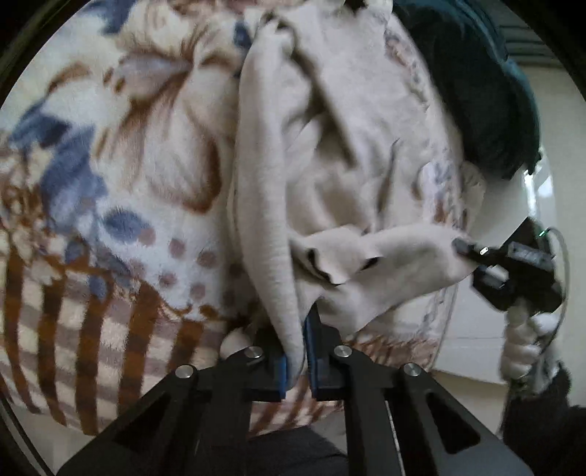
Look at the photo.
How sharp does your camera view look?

Slightly soft and blurry.

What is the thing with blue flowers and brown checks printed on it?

It is a patterned blanket or bed cover.

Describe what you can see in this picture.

Your black gripper jaws are at a pale, crumpled garment lying on a floral and checked cover, with another black gripper holding part of the garment on the right and dark fabric at the upper right.

the flowered blanket at 110,183 vs the cream fleece garment at 341,147, which is further away
Answer in a sentence.

Checking the flowered blanket at 110,183 against the cream fleece garment at 341,147, the farther from the camera turns out to be the cream fleece garment.

